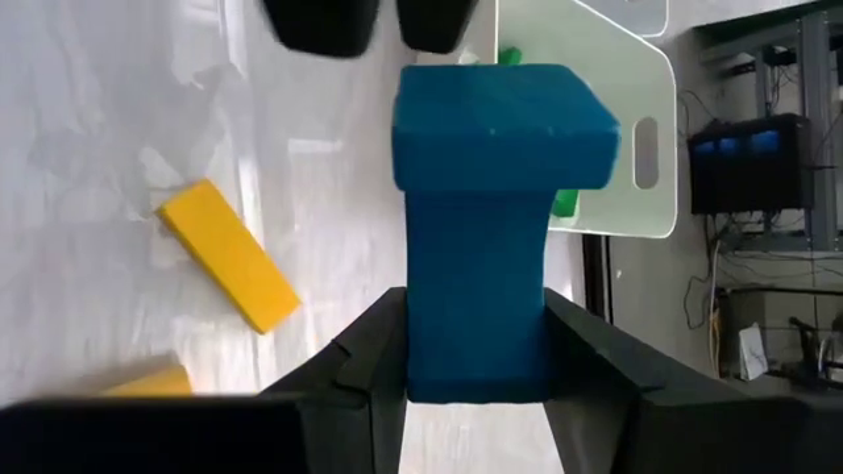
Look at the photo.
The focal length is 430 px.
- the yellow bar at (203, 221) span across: 2.5 cm
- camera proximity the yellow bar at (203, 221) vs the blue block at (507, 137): The blue block
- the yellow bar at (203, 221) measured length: 7.4 cm
